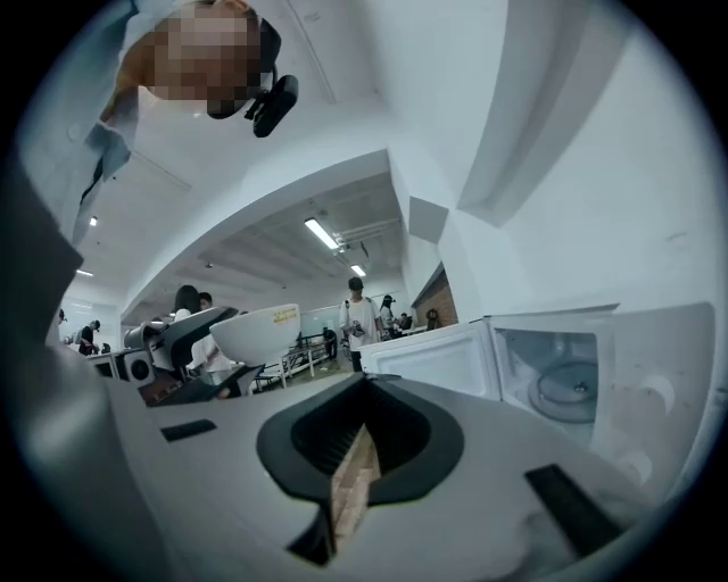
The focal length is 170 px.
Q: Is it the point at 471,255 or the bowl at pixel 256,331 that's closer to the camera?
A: The bowl at pixel 256,331.
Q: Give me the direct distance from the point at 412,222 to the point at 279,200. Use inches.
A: 39.8 inches.
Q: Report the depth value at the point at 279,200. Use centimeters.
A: 116.9 centimeters.
